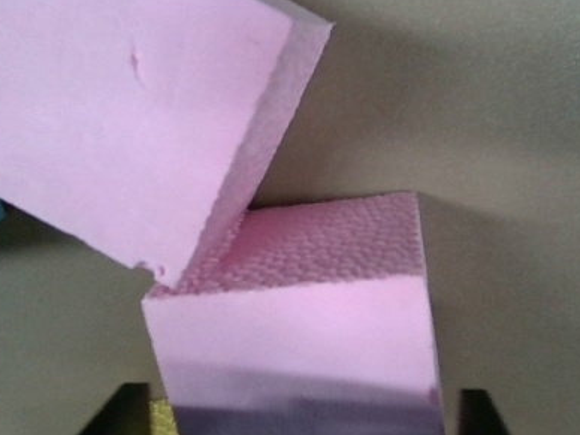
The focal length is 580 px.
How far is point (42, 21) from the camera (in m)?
0.106
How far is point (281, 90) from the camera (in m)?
0.123
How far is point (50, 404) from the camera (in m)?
0.204
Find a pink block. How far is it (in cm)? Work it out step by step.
Position in the image: (295, 346)
Edges: (167, 387), (434, 355)
Size in pixels = sqrt((434 - 167)^2 + (387 - 355)^2) = 269 px
Real size: about 5.9 cm
Distance from the camera = focal length * real size / size in pixels = 580 * 5.9 / 269 = 12.7 cm
